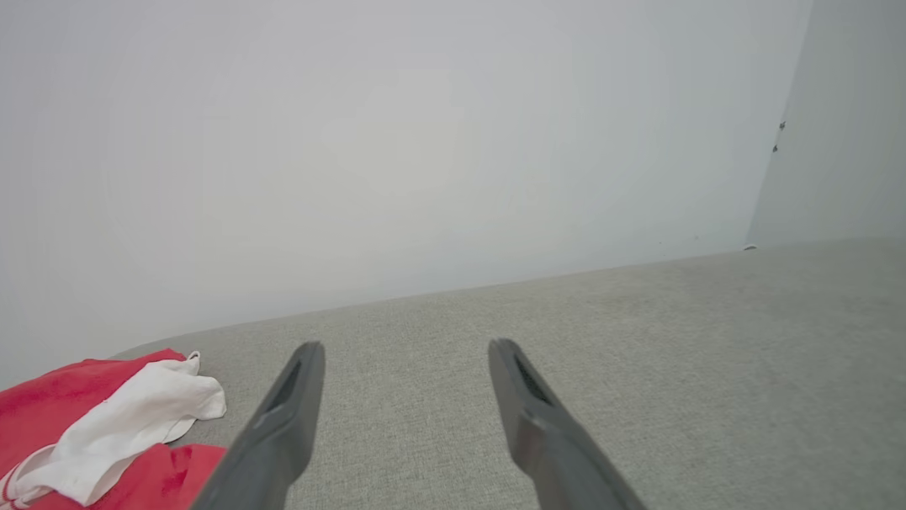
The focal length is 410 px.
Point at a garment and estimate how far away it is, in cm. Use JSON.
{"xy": [40, 470], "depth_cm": 23.9}
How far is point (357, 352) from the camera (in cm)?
38.0
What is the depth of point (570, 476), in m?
0.064
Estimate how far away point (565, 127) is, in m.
0.569
